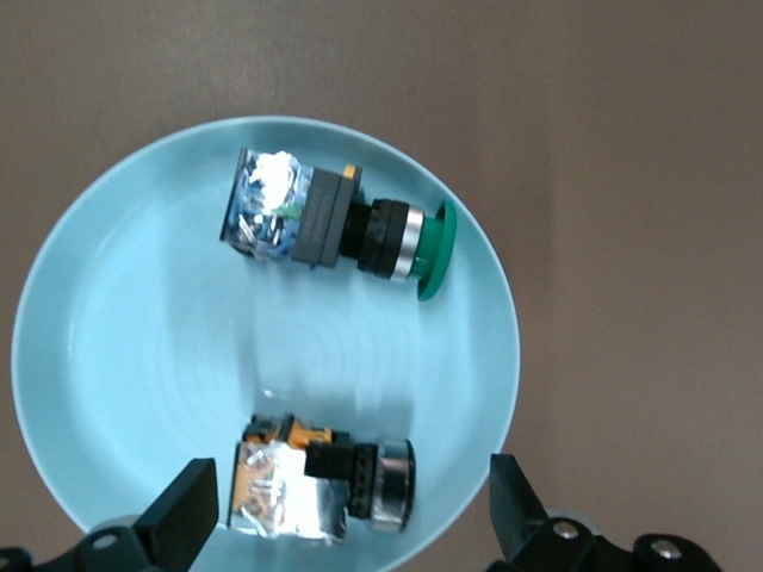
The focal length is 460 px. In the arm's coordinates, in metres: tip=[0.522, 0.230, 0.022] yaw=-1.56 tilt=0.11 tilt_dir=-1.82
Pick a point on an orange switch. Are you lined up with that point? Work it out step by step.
Orange switch: pixel (322, 478)
Spot straight below the gripper: (355, 450)
Offset right in the image ≈ -0.013 m
Offset up in the image ≈ -0.008 m
Image right, in the arm's axes = (cos(yaw), sin(yaw)) = (cos(-1.56), sin(-1.56)) = (0.011, -1.000)
Image up, in the arm's axes = (-sin(yaw), cos(yaw)) = (1.000, 0.011)
Move = offset right × image right + offset up × image up = -0.013 × (0.011, -1.000) + (-0.008) × (1.000, 0.011) = (-0.008, 0.013) m
Goal = tip + move = (0.522, 0.230) + (-0.008, 0.013) = (0.514, 0.243) m
Distance to move = √((-0.008)² + 0.013²) = 0.015 m
Lined up (within 0.02 m)? 0.015 < 0.02, so yes
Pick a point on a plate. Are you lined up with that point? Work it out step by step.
Plate: pixel (121, 358)
Spot straight below the gripper: (355, 450)
Offset right in the image ≈ -0.091 m
Offset up in the image ≈ 0.036 m
Image right, in the arm's axes = (cos(yaw), sin(yaw)) = (cos(-1.56), sin(-1.56)) = (0.011, -1.000)
Image up, in the arm's axes = (-sin(yaw), cos(yaw)) = (1.000, 0.011)
Move = offset right × image right + offset up × image up = -0.091 × (0.011, -1.000) + 0.036 × (1.000, 0.011) = (0.035, 0.091) m
Goal = tip + move = (0.522, 0.230) + (0.035, 0.091) = (0.557, 0.321) m
Distance to move = √(0.035² + 0.091²) = 0.097 m
Lined up (within 0.02 m)? 0.097 ≥ 0.02, so no
